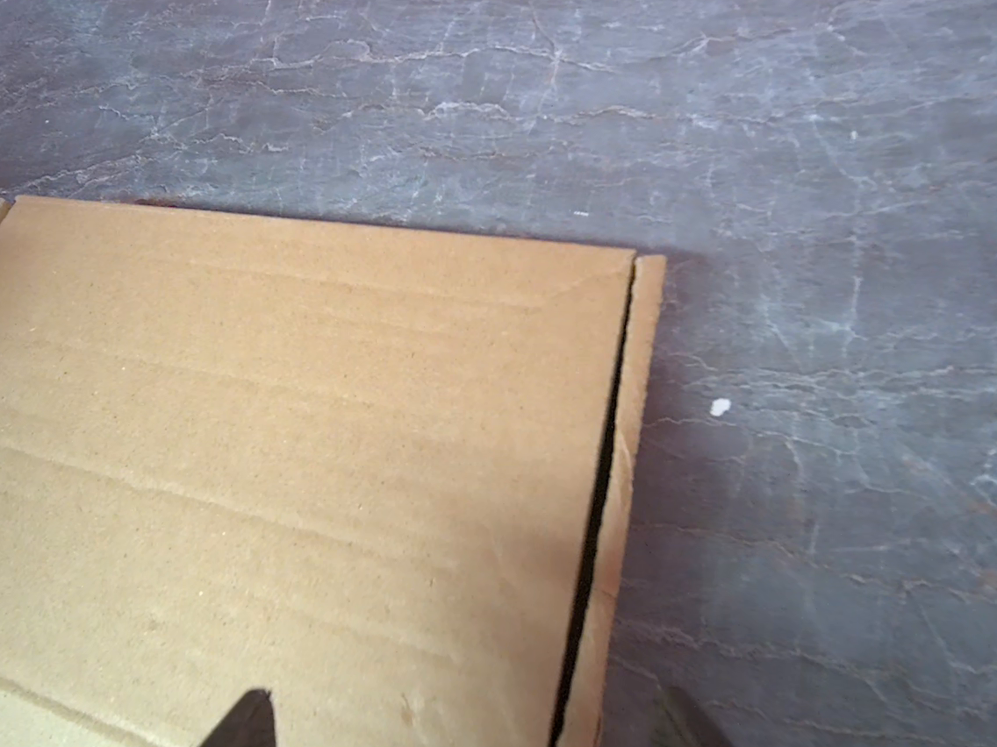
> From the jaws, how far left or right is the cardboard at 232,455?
2.6 inches to the left
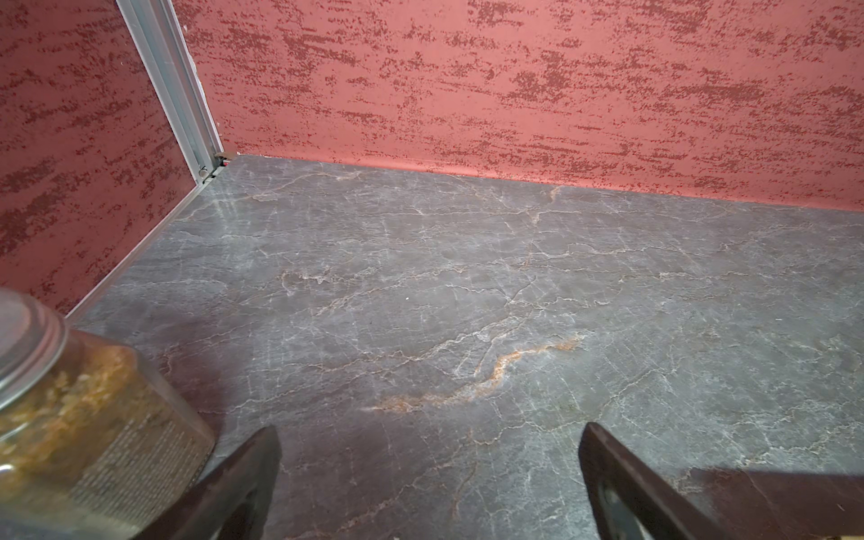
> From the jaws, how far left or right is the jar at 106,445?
4.6 inches to the left
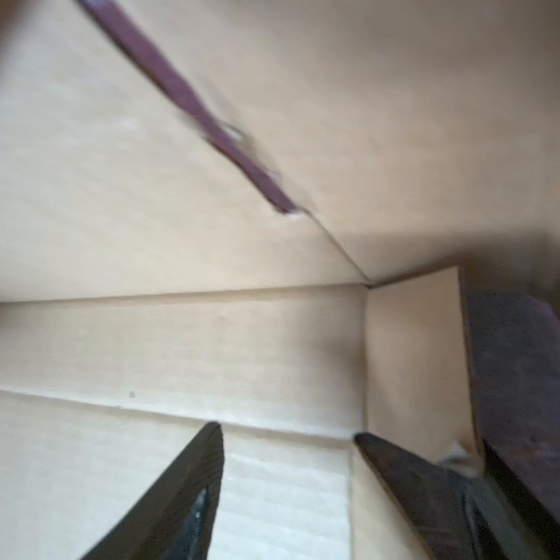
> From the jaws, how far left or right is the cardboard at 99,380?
4.6 inches to the left
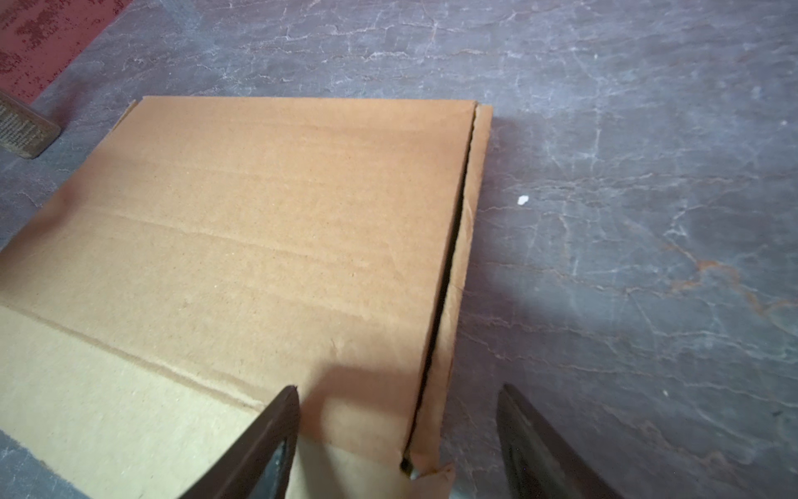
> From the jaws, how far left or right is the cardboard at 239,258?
2.9 inches to the left
